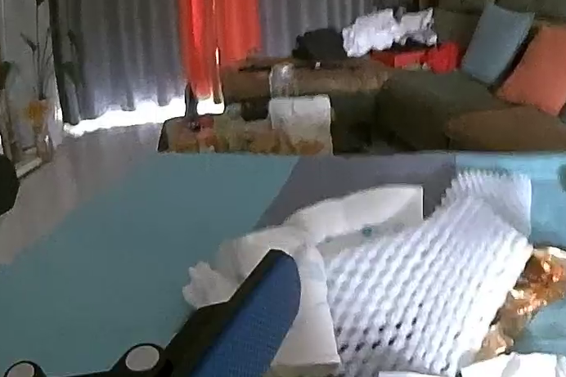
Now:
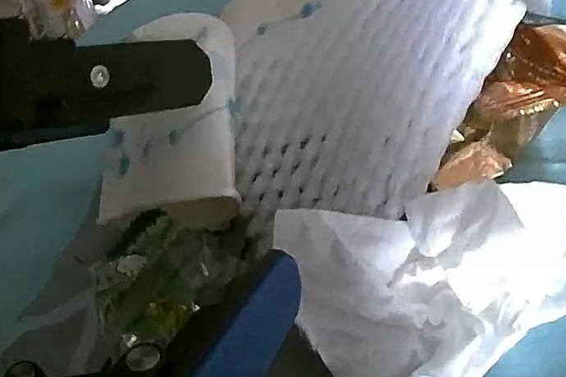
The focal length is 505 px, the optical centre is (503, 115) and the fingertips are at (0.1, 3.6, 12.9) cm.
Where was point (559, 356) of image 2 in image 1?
out of view
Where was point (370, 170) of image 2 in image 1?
[435, 348]
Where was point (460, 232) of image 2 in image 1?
out of view
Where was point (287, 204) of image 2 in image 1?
[372, 367]
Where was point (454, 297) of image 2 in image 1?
out of view
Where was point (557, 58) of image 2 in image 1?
[543, 269]
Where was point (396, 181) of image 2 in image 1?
[454, 355]
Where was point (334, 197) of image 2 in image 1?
[409, 364]
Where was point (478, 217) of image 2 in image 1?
out of view
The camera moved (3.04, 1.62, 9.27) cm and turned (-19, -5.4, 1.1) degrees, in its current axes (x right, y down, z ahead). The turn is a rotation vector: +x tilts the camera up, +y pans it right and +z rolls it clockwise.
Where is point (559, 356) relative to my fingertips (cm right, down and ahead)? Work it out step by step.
In image 1: out of view, so can't triangulate
Depth ~ 13.4 cm
Right of the camera ~ 1.6 cm
Down from the camera ~ 7.0 cm
From the fingertips = (right, down, depth) - fingertips = (1.6, 7.0, 13.4) - (0.1, 3.6, 12.9) = (1.5, 3.4, 0.5) cm
If I closed now, would that point be between the fingertips? no
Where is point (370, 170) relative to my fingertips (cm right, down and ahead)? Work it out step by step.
In image 1: (435, 348)
Lens distortion: significant, but it mostly cancels in the depth
Corrected for the turn = (435, 348) rotated by (19, 5.4, -1.1) degrees = (490, 166)
Disparity in x = 490 - 370 = 120 px
Pixels from centre = 490 - 503 = -13 px
Depth = (focal length * move right - pixels from centre * move ahead) / disparity = (505 * 3.04 - (-13) * 9.27) / 120 = (1535.2 - (-120.51)) / 120 = 1655.71 / 120 = 13.8 cm
Right of the camera ~ -3.8 cm
Down from the camera ~ 1.6 cm
From the fingertips = (right, down, depth) - fingertips = (-3.8, 1.6, 13.8) - (0.1, 3.6, 12.9) = (-3.9, -2.0, 0.9) cm
If I closed now, would that point be between the fingertips? maybe
